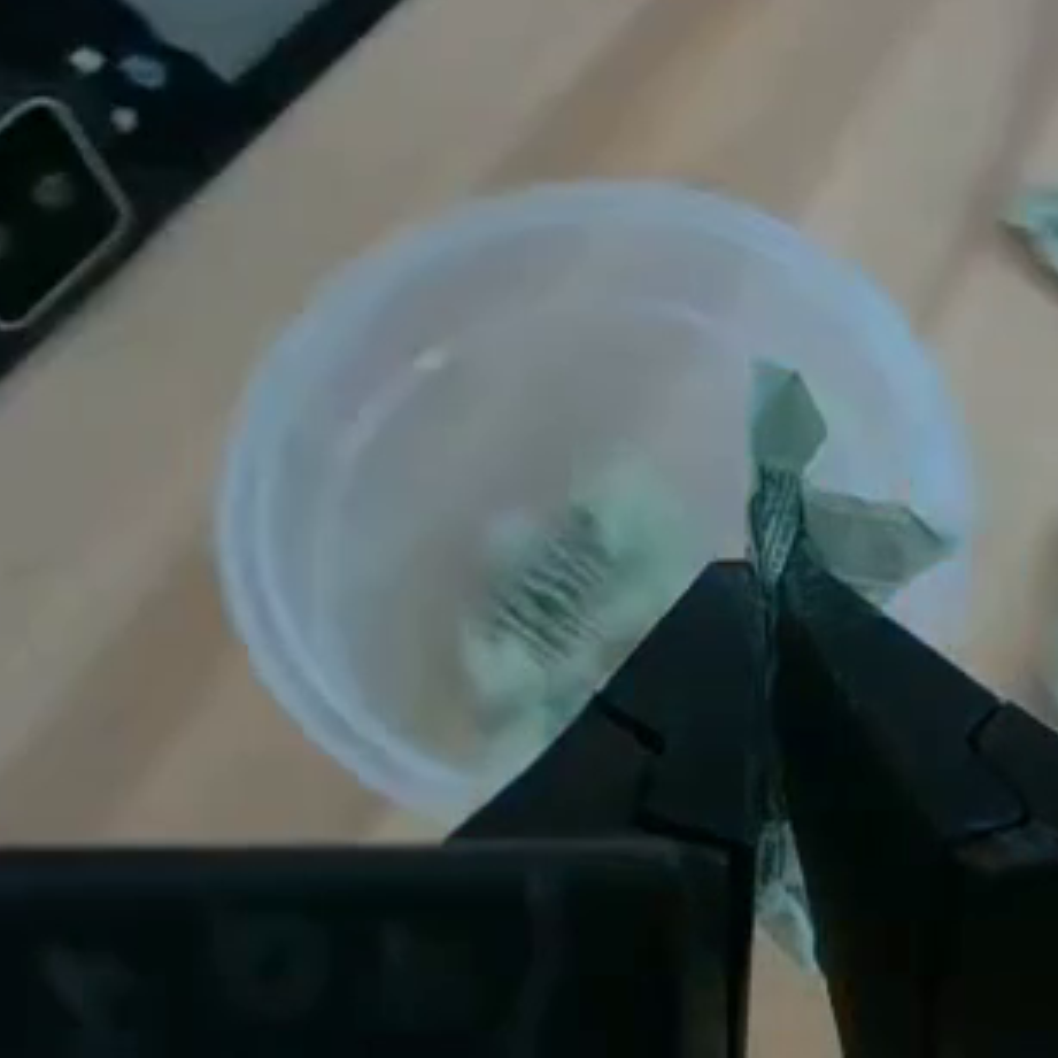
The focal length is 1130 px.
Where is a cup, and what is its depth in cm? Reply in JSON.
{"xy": [332, 563], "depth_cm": 18.2}
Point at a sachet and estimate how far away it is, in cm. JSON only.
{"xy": [790, 480], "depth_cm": 10.9}
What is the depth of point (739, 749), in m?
0.070
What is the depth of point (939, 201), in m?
0.301
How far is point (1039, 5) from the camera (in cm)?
34.4
